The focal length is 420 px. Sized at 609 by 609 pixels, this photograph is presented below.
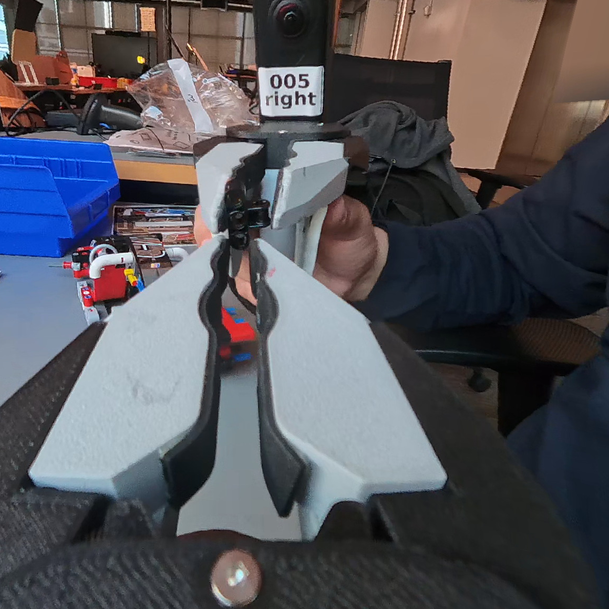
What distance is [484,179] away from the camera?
135.1cm

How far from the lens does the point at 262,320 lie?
110 millimetres

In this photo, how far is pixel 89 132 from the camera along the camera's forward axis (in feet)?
2.838

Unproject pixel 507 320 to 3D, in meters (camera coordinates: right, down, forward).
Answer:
(0.188, 0.013, 0.443)

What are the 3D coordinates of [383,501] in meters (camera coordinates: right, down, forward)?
(0.011, 0.029, 0.066)

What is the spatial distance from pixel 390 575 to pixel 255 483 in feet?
0.588

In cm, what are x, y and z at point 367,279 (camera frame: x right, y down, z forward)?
(4.4, -2.0, 33.6)

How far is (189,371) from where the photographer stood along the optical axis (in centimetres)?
8.1

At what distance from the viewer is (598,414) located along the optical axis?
26.3 cm

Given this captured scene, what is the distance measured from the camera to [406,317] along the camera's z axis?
39.1 cm

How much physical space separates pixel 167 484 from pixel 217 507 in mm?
152

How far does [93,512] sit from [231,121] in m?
0.889

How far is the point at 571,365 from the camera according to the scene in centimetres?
41.4

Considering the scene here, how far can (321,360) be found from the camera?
0.087 m

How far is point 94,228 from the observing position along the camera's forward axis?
53.4cm
